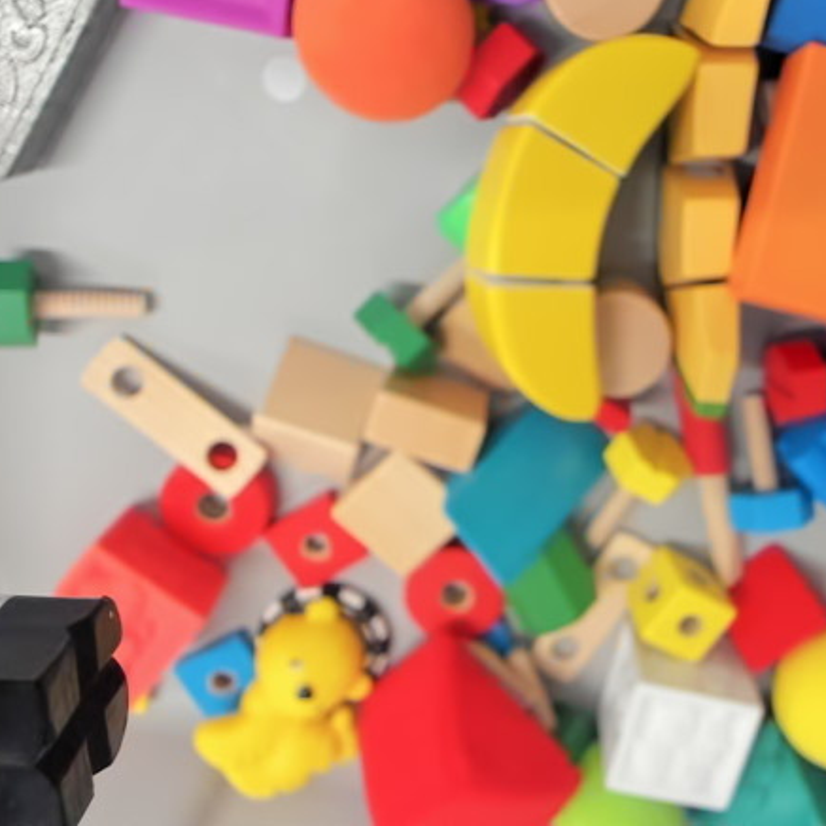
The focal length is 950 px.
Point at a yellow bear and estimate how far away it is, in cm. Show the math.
Location: (290, 732)
Endpoints: (226, 777), (361, 642)
Span in pixels = √((361 - 226)² + (777 - 642)²) = 191 px
Physical span ≈ 8.1 cm
Distance = focal length · physical span / span in pixels = 950 · 8.1 / 191 = 40.3 cm
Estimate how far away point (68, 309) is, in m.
0.380
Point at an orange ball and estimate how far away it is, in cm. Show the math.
Location: (382, 12)
Endpoints: (293, 27), (473, 27)
Span in pixels = 473 - 293 = 180 px
Physical span ≈ 5.8 cm
Distance = focal length · physical span / span in pixels = 950 · 5.8 / 180 = 30.6 cm
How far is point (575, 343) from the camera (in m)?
0.337
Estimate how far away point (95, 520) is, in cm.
42.9
